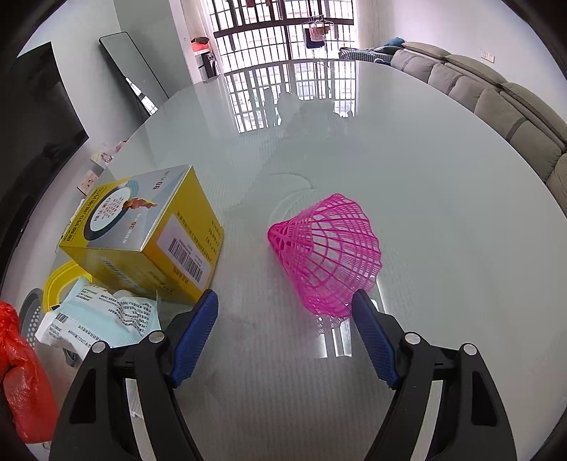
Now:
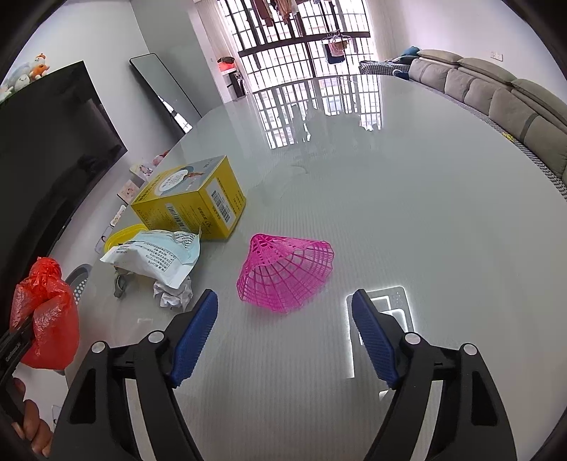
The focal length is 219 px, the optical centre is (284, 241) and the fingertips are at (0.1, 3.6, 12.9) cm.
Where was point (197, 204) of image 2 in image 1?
[144, 266]
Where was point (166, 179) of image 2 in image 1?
[101, 202]
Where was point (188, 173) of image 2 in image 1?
[130, 197]
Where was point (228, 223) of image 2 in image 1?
[200, 281]
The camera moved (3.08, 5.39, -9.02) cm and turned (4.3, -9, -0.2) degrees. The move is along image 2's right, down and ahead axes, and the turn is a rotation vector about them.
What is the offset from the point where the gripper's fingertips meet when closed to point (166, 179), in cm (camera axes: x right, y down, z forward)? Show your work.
In image 1: (101, 202)
Lens distortion: too large to triangulate
Estimated depth: about 22.4 cm
Right of the camera: about -14.1 cm
Down from the camera: about -7.4 cm
Offset = (right, down, depth) - fingertips = (-14.1, -7.4, 22.4) - (0.1, 3.6, 12.9) = (-14.2, -11.0, 9.5) cm
Between the fingers? no
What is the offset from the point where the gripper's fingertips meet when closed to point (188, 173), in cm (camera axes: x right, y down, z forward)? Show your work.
In image 1: (130, 197)
Lens distortion: too large to triangulate
Estimated depth: about 21.1 cm
Right of the camera: about -10.4 cm
Down from the camera: about -7.4 cm
Offset = (right, down, depth) - fingertips = (-10.4, -7.4, 21.1) - (0.1, 3.6, 12.9) = (-10.5, -11.0, 8.2) cm
Between the fingers? no
